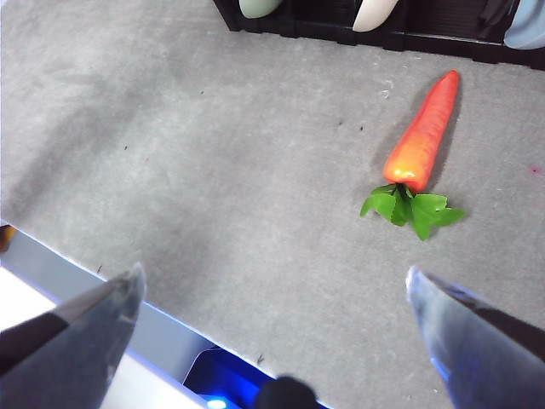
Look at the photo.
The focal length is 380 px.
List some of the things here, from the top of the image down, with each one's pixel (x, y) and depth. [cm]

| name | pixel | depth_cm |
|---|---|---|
| black dish rack | [448, 27] | 40.7 |
| orange toy carrot | [408, 169] | 33.3 |

